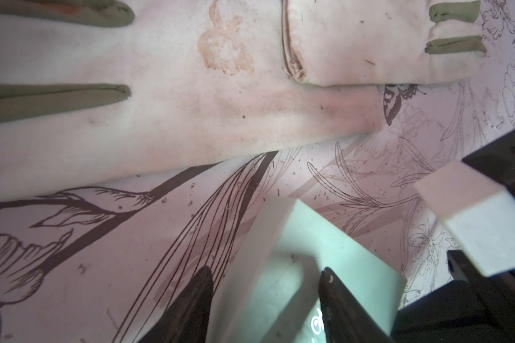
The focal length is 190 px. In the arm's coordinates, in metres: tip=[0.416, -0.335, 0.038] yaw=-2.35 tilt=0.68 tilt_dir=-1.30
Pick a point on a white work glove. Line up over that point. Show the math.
White work glove: pixel (353, 42)
Going straight down, the gripper lands at: (266, 278)
Offset right in the picture ≈ 0.074 m
Offset up in the picture ≈ 0.145 m
Picture right, in the arm's axes = (cos(yaw), sin(yaw)) = (cos(-2.35), sin(-2.35)) = (-0.703, -0.711)
Picture up, in the arm's axes = (-sin(yaw), cos(yaw)) = (0.711, -0.703)
Move = offset right · picture right + offset up · picture up = 0.074 · (-0.703, -0.711) + 0.145 · (0.711, -0.703) = (0.051, -0.155) m
Goal = tip + move = (0.416, -0.335) + (0.051, -0.155) = (0.467, -0.490) m
Distance to move = √(0.051² + (-0.155)²) = 0.163 m
Lined up to begin with (within 0.02 m)? 0.163 ≥ 0.02, so no
